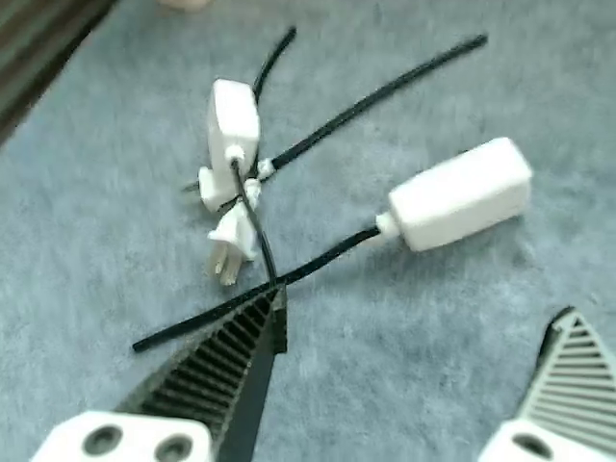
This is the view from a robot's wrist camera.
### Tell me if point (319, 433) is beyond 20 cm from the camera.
no

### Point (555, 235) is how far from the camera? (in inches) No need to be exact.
7 in

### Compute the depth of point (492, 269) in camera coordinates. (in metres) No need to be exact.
0.17 m

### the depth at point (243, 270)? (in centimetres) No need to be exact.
20 cm

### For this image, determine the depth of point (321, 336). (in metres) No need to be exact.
0.17 m

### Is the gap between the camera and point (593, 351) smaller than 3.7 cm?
no

